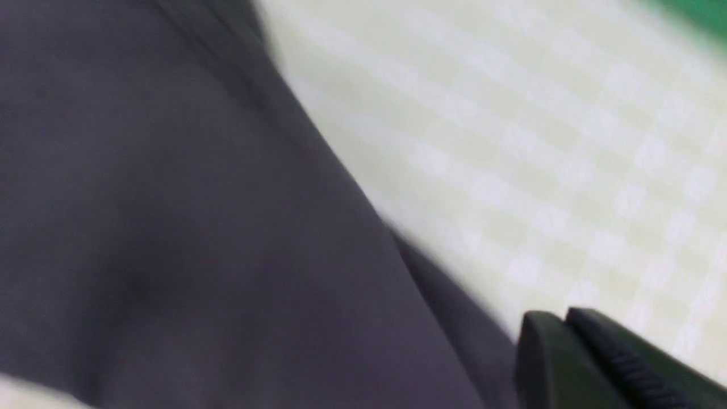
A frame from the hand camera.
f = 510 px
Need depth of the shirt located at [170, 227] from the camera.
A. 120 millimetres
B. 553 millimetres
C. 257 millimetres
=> C. 257 millimetres
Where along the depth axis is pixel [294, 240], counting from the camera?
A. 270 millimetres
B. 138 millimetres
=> A. 270 millimetres
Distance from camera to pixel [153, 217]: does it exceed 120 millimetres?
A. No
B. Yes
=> B. Yes
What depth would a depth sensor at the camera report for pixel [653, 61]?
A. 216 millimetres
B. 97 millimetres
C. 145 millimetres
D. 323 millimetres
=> D. 323 millimetres
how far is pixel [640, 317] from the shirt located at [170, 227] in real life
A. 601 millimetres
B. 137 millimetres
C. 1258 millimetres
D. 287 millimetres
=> D. 287 millimetres
